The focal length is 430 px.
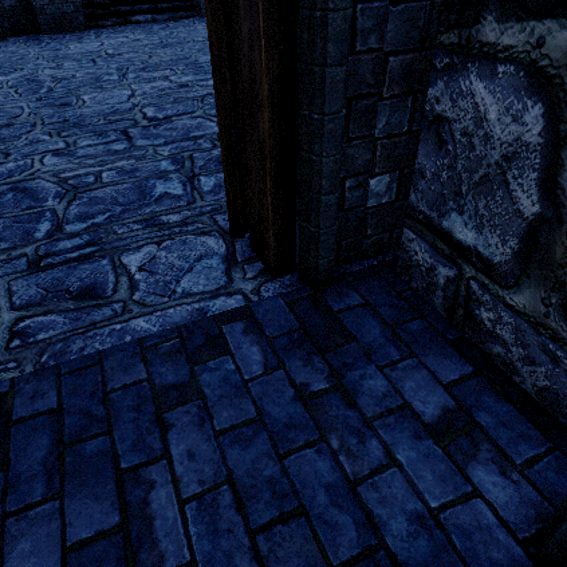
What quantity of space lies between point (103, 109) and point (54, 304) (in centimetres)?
347

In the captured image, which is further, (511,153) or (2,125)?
(2,125)

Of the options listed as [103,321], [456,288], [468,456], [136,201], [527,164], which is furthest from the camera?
[136,201]

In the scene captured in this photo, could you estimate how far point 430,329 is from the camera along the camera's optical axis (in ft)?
6.87

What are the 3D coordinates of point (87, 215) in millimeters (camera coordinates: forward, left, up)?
(2974, 1398, 491)

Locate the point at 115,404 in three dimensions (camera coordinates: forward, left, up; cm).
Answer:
(179, 70, -50)

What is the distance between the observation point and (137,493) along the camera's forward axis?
1.51 meters

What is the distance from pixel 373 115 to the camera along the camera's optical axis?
196 centimetres

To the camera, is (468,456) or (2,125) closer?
(468,456)

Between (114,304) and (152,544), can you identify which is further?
(114,304)

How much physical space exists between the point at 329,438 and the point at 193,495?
0.53 metres

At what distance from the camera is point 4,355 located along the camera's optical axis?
6.53ft

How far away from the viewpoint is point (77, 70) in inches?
251

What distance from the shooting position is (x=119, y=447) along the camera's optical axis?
1.65 meters

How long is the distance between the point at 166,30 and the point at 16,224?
799cm

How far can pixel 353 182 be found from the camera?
2.15 m

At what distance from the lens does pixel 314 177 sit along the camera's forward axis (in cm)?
190

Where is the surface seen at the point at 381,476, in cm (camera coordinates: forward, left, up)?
(156, -34, -67)

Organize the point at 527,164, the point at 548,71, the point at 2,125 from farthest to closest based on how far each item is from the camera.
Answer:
the point at 2,125
the point at 527,164
the point at 548,71

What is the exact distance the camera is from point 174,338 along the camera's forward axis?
2068mm

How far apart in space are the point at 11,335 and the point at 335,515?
1.72m

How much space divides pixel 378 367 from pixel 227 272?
1.00 meters

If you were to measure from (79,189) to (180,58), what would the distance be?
4.59 m
